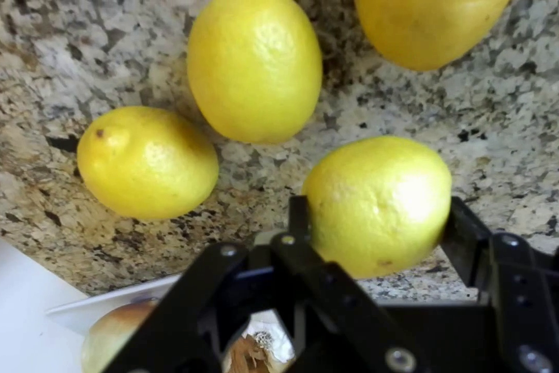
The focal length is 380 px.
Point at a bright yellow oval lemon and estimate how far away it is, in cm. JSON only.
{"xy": [377, 189], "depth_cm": 14.1}
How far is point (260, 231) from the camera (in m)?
0.292
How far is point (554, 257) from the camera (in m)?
0.119
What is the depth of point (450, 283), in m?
0.319
